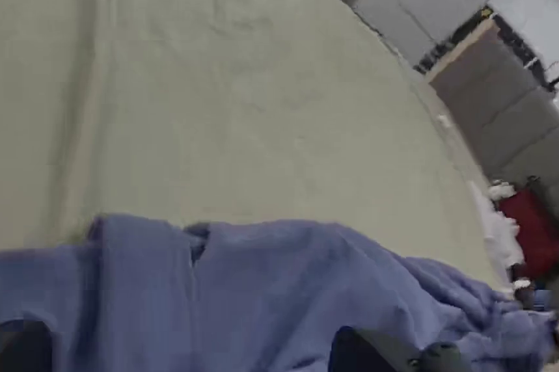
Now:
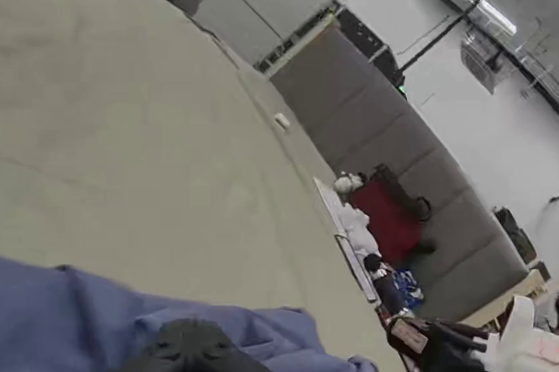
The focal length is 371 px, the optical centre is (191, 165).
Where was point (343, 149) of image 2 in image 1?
[498, 157]
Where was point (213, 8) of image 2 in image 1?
[370, 7]
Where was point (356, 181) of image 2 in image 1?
[509, 190]
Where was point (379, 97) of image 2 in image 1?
[534, 108]
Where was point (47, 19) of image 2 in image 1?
[256, 5]
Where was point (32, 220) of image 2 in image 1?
[280, 163]
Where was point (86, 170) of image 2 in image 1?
[310, 132]
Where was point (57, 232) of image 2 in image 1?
[297, 176]
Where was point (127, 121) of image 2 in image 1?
[331, 100]
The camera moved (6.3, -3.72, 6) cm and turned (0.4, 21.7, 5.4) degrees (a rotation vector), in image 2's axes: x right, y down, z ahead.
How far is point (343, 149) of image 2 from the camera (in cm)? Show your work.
In image 1: (498, 157)
Lens distortion: too large to triangulate
Depth ≈ 117.6 cm
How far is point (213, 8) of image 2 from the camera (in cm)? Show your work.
In image 1: (370, 7)
Lens distortion: too large to triangulate
Depth ≈ 320.9 cm
